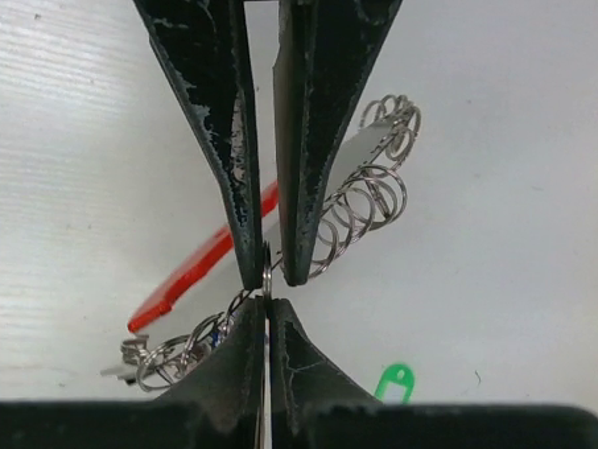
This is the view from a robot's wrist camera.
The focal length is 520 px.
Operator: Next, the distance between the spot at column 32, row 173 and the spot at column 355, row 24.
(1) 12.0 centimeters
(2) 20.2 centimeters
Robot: 2
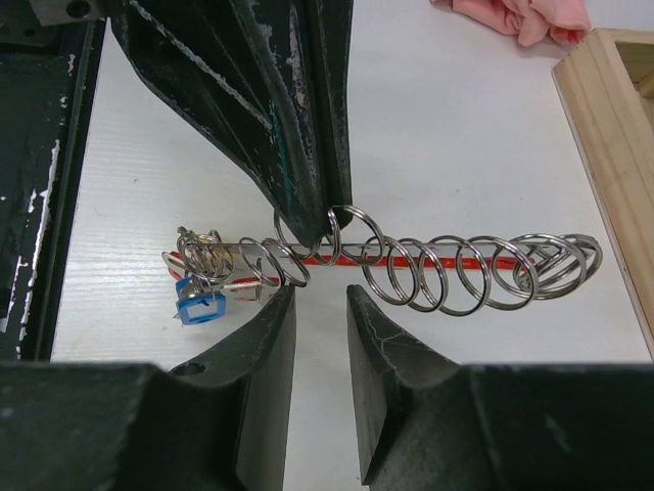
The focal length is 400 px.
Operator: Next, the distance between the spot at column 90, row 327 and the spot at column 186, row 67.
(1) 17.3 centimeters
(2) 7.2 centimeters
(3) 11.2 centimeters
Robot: 1
